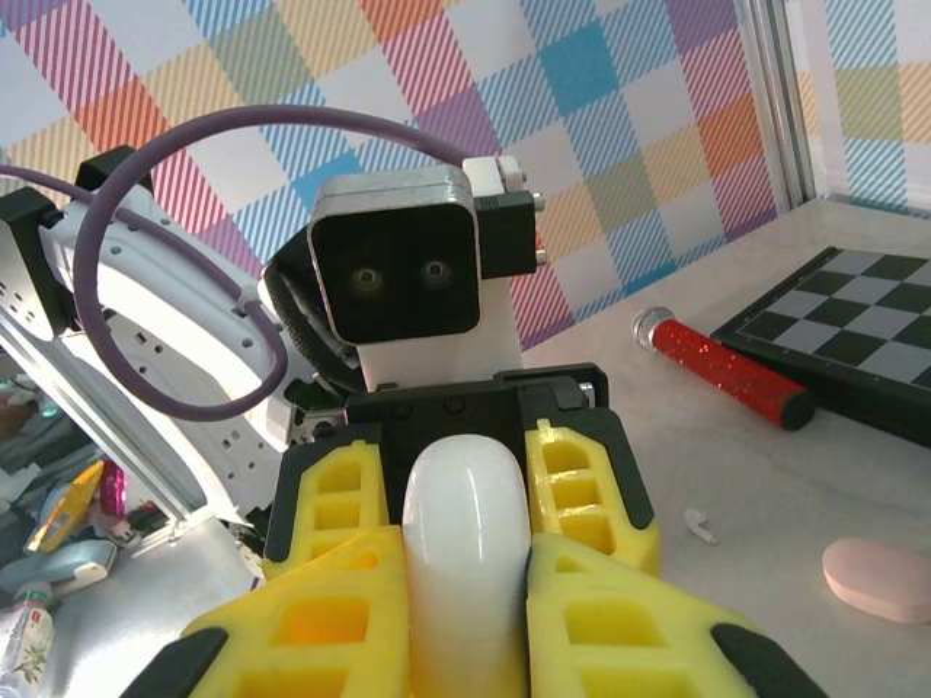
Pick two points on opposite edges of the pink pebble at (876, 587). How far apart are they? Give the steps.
Real size ≈ 4.3 cm
Opposite edges: (870, 614), (887, 545)
Size in the image = √((887 − 870)² + (614 − 545)²) = 71 px
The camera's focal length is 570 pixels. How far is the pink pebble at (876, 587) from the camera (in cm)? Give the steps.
Depth = focal length × real size ÷ size in the image = 570 × 4.3 ÷ 71 = 34.5 cm
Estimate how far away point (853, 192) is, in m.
0.756
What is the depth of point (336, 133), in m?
0.704
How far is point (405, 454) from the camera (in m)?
0.173
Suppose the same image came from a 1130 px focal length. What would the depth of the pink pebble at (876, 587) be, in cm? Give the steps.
Depth = focal length × real size ÷ size in the image = 1130 × 4.3 ÷ 71 = 68.4 cm
